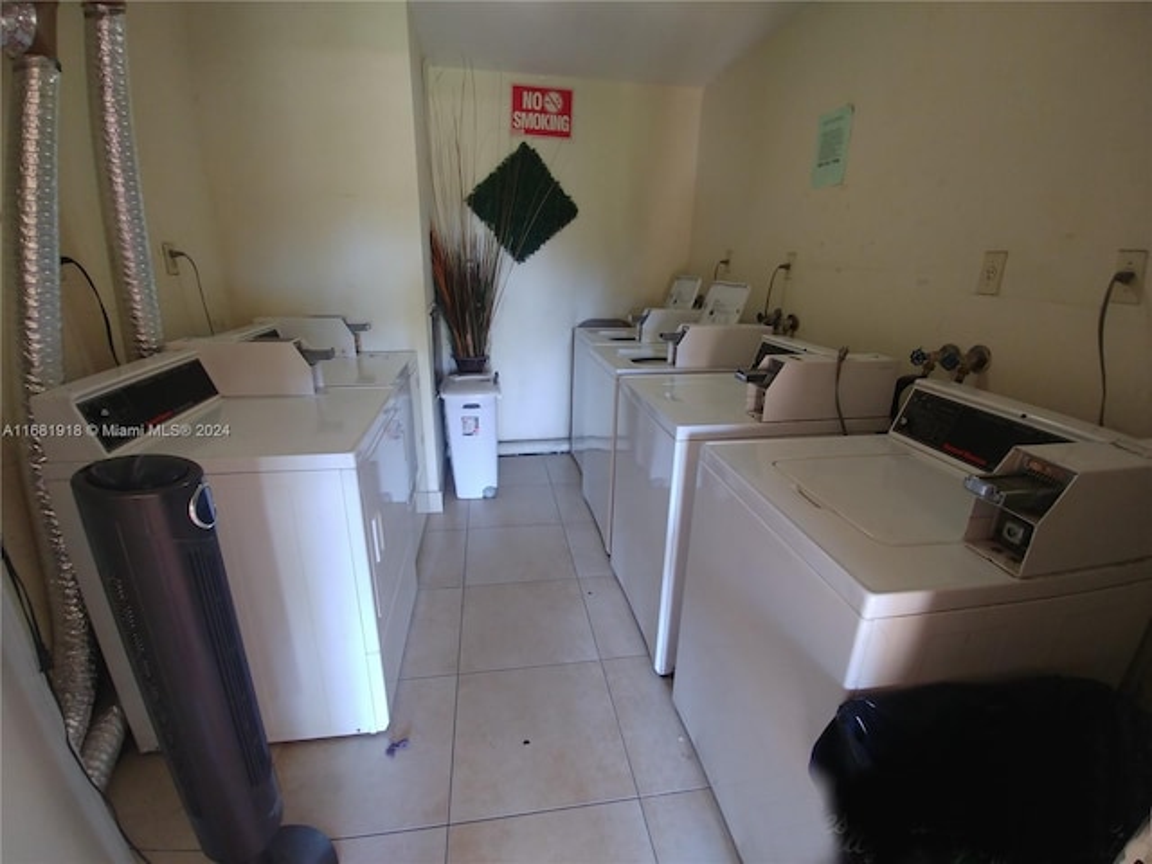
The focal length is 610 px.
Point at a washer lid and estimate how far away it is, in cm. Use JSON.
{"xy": [886, 495], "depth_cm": 130.2}
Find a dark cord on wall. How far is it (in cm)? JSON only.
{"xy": [1100, 337], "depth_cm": 138.1}
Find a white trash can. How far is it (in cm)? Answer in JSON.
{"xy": [472, 432], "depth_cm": 282.8}
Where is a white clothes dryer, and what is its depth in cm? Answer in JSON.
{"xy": [265, 531], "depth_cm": 144.8}
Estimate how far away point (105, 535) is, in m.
1.077
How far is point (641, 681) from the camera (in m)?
1.883
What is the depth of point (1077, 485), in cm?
105.2
